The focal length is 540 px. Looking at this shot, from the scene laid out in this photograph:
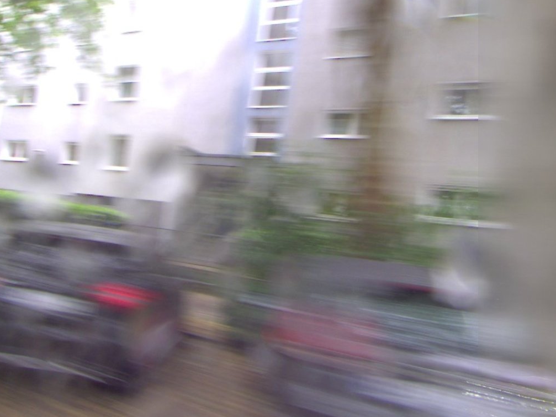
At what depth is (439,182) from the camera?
1520 centimetres

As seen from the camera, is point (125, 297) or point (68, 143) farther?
point (68, 143)

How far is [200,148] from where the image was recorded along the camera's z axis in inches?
866

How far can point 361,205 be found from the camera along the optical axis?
7.18m

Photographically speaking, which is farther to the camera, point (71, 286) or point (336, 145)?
point (336, 145)

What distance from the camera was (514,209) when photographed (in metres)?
14.3

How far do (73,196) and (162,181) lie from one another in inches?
189

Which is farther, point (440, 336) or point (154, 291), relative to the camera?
point (154, 291)

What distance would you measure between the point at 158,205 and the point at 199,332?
12.8 m

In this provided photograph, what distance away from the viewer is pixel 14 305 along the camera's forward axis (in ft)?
13.8

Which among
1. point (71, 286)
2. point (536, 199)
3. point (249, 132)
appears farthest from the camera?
point (249, 132)

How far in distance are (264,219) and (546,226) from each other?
9210 mm

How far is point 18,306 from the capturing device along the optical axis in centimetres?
421

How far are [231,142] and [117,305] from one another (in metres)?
19.7

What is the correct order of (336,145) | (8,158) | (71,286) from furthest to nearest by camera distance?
(8,158) > (336,145) > (71,286)

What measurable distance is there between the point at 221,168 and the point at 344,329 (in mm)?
17398

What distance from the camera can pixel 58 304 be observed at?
13.9ft

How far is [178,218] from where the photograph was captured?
21.0m

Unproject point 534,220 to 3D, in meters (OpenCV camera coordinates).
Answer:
(6.37, 0.32, 14.03)

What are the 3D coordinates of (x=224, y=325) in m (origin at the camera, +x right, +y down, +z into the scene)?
(-0.76, 1.58, 7.54)

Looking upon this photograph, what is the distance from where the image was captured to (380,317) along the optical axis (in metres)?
2.87

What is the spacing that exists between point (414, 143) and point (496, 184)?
246 centimetres

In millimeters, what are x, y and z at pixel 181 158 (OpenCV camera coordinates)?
(-3656, -1779, 20480)
